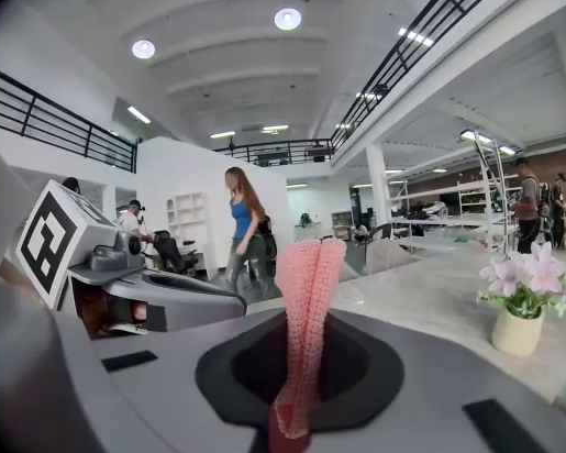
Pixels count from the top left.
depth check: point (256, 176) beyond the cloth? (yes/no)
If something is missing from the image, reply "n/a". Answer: Yes.
